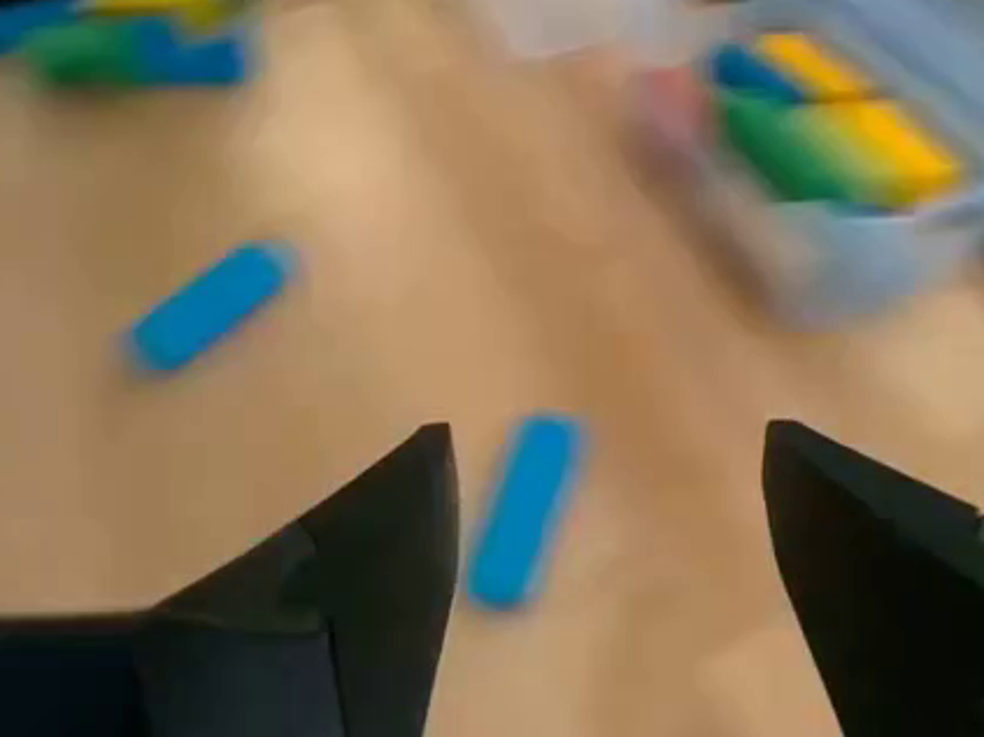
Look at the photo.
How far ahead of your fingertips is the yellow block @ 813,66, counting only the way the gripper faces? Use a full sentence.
Looking down the gripper's axis, the fingertips are behind the yellow block @ 813,66 by 34.7 cm.
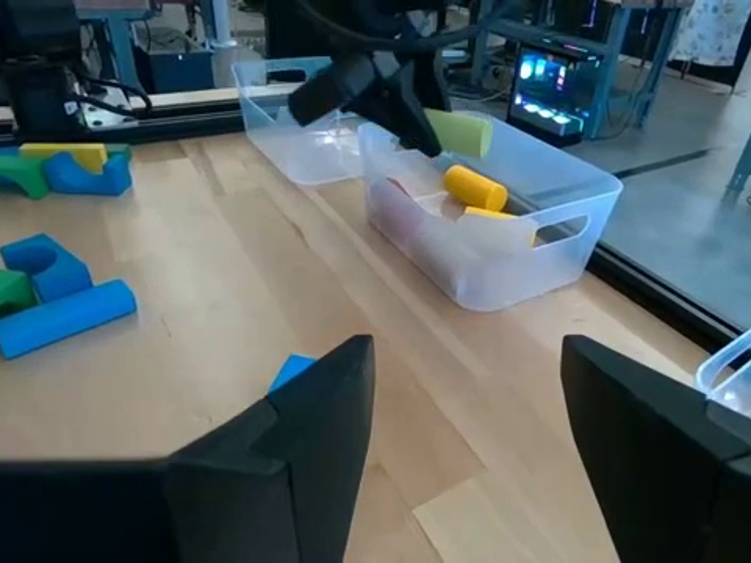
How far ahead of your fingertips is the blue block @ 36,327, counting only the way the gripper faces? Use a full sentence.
Looking down the gripper's axis, the fingertips are behind the blue block @ 36,327 by 18.2 cm.
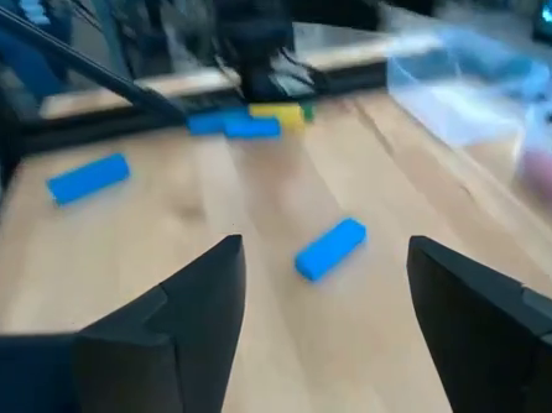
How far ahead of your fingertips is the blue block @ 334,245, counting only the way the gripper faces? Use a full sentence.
Looking down the gripper's axis, the fingertips are behind the blue block @ 334,245 by 24.4 cm.
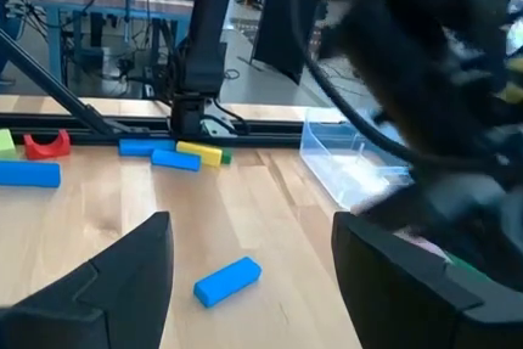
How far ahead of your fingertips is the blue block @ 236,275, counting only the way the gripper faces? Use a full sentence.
Looking down the gripper's axis, the fingertips are behind the blue block @ 236,275 by 26.4 cm.
